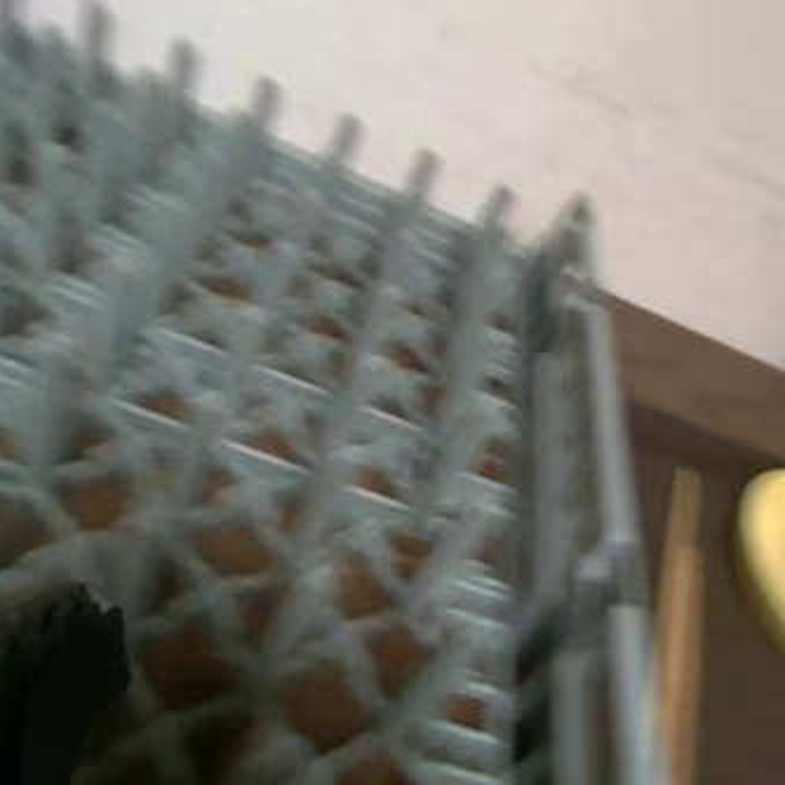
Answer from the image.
Distance, please: fingertips to the grey dish rack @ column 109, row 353.
=> 29.6 cm
